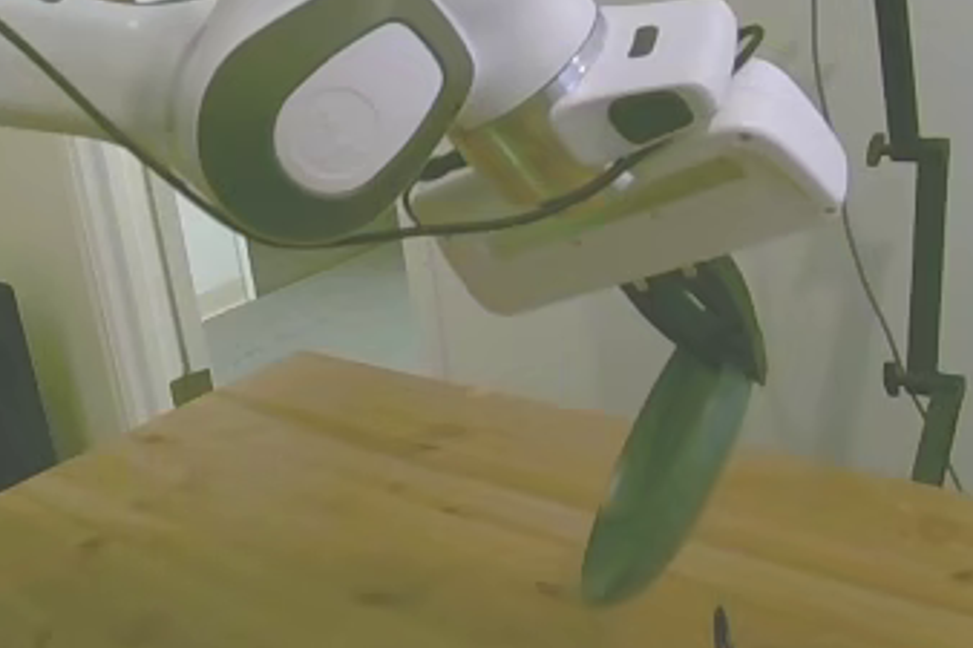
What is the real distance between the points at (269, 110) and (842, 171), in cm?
24.3
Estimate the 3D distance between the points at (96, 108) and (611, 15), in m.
0.230
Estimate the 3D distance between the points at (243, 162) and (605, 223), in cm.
18.7
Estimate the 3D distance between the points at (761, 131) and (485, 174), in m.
0.119
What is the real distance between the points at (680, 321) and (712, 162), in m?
0.110
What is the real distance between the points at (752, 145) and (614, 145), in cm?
5.6
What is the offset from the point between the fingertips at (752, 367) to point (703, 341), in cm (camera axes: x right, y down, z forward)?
-3.0, -1.6, -2.0
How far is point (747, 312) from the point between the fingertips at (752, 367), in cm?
3.9
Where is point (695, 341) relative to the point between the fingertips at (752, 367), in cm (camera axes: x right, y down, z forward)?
-3.4, -1.5, -1.8
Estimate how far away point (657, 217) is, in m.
0.511
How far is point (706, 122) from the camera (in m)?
0.457
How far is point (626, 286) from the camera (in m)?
0.558
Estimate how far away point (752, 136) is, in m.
0.457
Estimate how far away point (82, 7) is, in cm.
48.9
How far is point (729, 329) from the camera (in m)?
0.558
